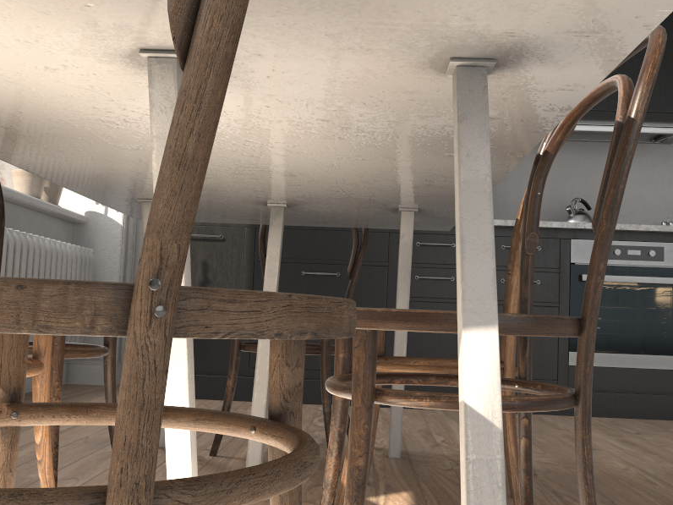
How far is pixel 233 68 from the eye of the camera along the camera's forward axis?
3.19ft

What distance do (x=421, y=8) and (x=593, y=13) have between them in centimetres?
17

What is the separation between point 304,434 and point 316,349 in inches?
65.5

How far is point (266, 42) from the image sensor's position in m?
0.87

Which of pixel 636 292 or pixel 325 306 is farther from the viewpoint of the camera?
pixel 636 292

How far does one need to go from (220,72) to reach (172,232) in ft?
0.28

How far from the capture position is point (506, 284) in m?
1.90

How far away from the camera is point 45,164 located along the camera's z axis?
1679 mm

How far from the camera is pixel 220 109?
1.29 ft

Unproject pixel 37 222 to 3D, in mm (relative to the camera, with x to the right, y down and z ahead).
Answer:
(-1518, -150, 3808)

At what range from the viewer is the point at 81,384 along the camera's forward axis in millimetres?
4193

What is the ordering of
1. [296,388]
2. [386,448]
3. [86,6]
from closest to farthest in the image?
[296,388] → [86,6] → [386,448]

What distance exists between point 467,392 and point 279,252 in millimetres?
1386

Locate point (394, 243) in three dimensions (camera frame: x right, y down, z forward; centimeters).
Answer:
(29, -5, 376)

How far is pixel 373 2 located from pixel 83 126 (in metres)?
0.74

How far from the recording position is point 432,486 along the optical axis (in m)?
1.96

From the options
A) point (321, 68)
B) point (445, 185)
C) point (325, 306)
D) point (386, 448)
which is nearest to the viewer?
point (325, 306)

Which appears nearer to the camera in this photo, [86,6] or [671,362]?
[86,6]

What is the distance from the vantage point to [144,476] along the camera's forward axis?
384 mm

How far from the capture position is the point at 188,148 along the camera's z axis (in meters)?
0.38

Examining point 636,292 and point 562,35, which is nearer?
point 562,35

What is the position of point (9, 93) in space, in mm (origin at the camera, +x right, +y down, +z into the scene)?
(-489, -238, 1125)

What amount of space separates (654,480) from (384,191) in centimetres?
118
